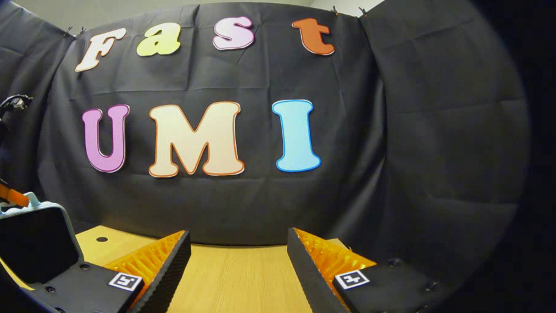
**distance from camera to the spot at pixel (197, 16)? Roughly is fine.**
Approximately 0.66 m

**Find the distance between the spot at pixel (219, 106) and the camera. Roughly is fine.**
Approximately 0.68 m

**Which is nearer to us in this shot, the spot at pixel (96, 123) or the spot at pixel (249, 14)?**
The spot at pixel (96, 123)

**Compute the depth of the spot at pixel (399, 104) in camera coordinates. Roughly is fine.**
Approximately 0.74 m

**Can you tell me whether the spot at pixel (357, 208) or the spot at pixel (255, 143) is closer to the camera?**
The spot at pixel (255, 143)

